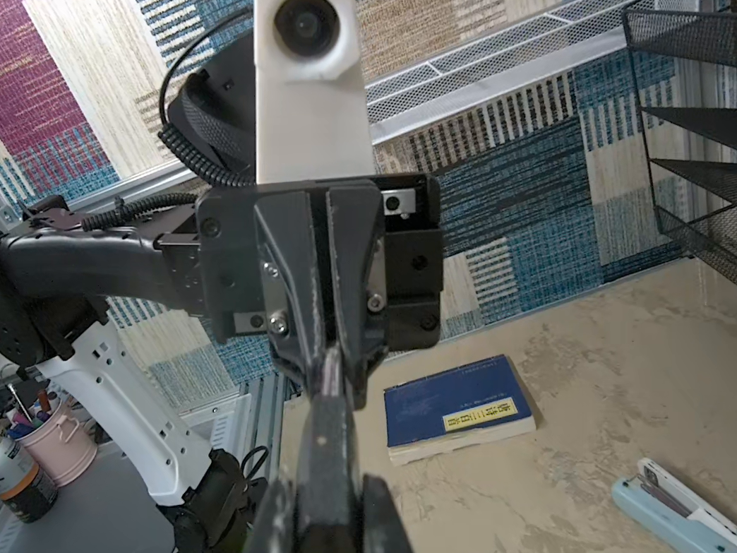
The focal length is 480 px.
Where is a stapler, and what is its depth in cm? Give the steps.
Position in the image: (655, 499)
Edge pixels: (669, 544), (703, 499)
Size in pixels = √((703 − 669)² + (544 − 499)²) = 56 px
Physical size ≈ 4.9 cm
Distance from the camera = focal length × physical size ÷ size in pixels = 480 × 4.9 ÷ 56 = 42.0 cm
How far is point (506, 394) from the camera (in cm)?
62.4
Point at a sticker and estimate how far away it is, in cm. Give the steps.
Position in the image: (490, 411)
Edge pixels: (443, 423), (515, 405)
Size in pixels = √((515 − 443)² + (423 − 405)²) = 74 px
Physical size ≈ 9.4 cm
Distance from the camera = focal length × physical size ÷ size in pixels = 480 × 9.4 ÷ 74 = 61.0 cm
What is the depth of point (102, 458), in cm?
85.2
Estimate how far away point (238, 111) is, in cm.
25.7
